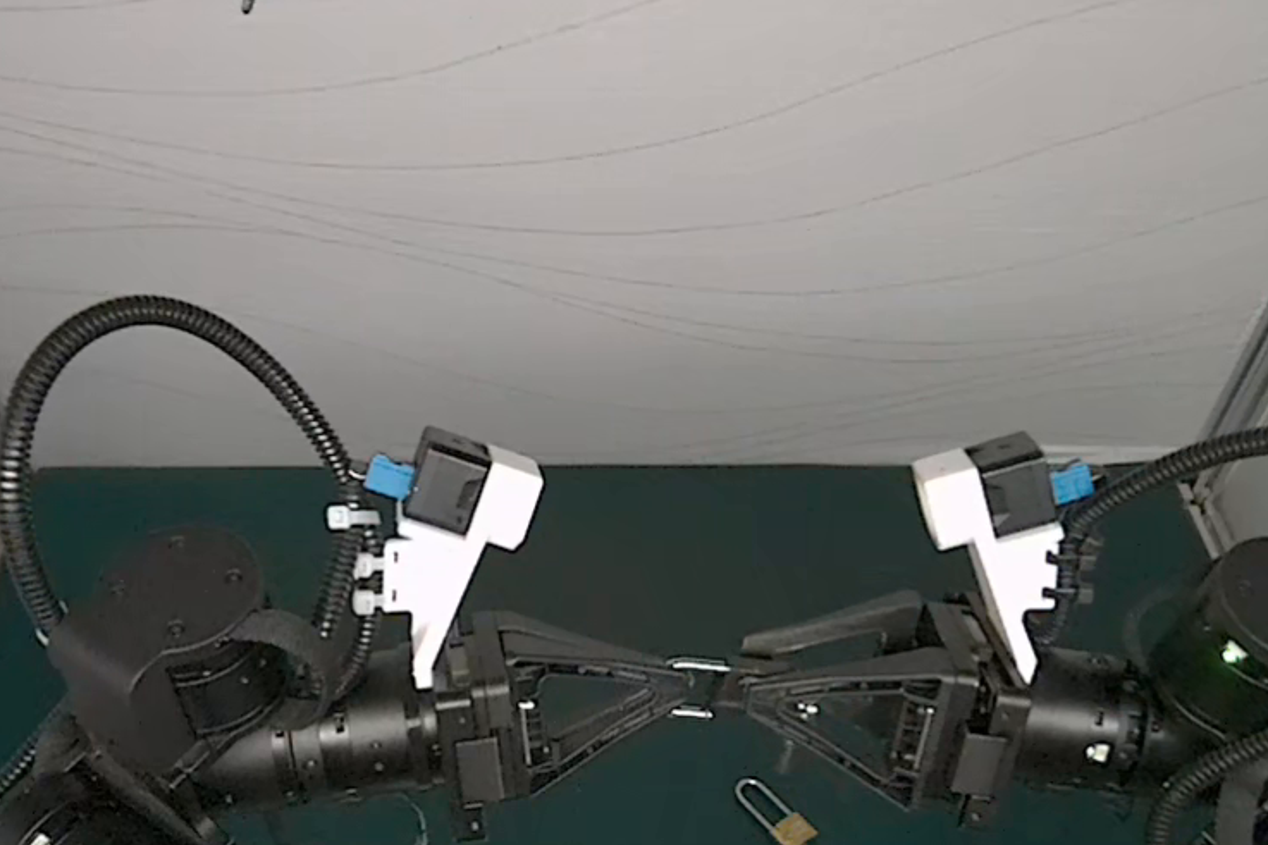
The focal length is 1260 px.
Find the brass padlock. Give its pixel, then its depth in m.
(787, 825), 0.980 m
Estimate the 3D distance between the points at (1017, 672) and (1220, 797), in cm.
8.6
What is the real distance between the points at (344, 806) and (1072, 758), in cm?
29.1
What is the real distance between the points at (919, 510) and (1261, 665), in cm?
13.0
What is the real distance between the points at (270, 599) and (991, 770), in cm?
27.7
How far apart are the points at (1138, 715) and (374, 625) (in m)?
0.305
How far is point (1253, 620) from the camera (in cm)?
44.4
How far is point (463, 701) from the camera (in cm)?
45.4
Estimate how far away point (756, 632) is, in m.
0.547
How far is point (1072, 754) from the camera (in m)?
0.504
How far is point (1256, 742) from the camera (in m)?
0.462
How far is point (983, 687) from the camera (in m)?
0.481
